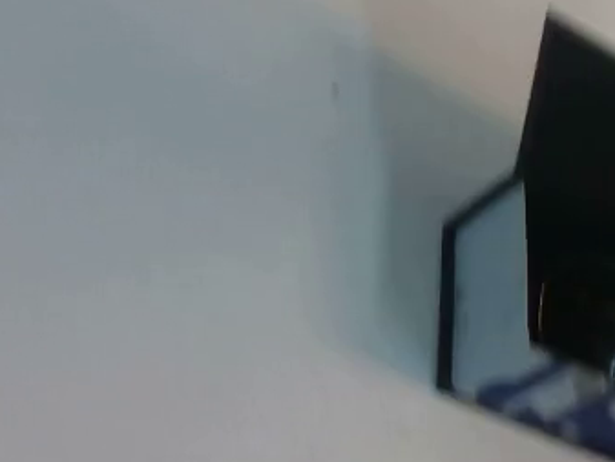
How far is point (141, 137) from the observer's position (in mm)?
317

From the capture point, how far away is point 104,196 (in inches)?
11.75

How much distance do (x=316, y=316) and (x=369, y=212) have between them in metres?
0.050

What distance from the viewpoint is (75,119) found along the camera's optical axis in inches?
12.13

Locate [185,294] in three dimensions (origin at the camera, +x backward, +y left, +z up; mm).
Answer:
(-294, 33, -17)

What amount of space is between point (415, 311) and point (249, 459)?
3.40 inches

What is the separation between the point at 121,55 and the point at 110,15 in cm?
1.6

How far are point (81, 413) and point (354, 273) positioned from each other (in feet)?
0.341

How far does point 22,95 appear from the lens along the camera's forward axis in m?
0.303

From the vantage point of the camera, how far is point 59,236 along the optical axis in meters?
0.284

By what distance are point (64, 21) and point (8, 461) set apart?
14.0 cm

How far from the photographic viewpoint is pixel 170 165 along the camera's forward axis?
317mm

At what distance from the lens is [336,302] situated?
12.63 inches

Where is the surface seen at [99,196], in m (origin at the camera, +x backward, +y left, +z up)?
(-0.297, 0.056, 0.009)

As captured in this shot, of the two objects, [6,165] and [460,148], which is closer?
[6,165]

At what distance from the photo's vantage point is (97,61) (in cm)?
32.5

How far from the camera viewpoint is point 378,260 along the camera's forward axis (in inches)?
13.38

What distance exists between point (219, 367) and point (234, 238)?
0.045 m

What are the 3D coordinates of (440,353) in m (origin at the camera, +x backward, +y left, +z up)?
(-0.323, -0.039, -0.036)
